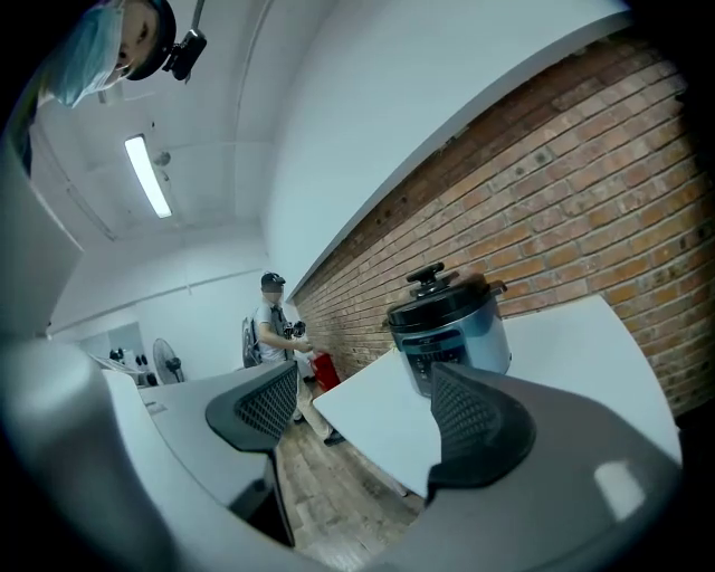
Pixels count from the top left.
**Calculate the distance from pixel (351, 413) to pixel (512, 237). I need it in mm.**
Around 723 millimetres

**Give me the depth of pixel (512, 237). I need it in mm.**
Around 433 millimetres

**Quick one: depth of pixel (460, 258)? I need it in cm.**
Around 59.6 centimetres

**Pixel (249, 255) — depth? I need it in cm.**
Around 273.9 centimetres

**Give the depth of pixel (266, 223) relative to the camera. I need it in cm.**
Around 255.4 centimetres

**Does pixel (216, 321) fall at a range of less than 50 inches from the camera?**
Nope

